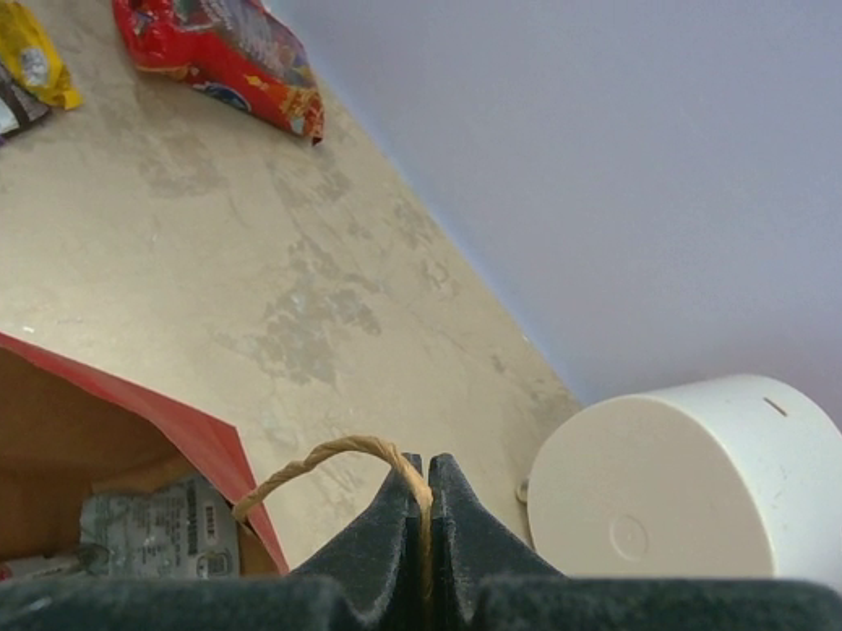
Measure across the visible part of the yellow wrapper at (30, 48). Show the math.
True span ≈ 4.3 cm
Endpoints: (7, 66), (46, 36)
Span in pixels = √((46 - 7)² + (66 - 36)²) = 49 px
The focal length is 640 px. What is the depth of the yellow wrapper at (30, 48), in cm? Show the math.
Distance = focal length × true span / span in pixels = 640 × 4.3 / 49 = 56.2 cm
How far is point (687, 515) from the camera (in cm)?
47.4
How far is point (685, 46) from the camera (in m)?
0.56
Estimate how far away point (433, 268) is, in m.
0.74
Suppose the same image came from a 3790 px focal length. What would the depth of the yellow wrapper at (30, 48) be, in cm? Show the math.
Distance = focal length × true span / span in pixels = 3790 × 4.3 / 49 = 332.6 cm
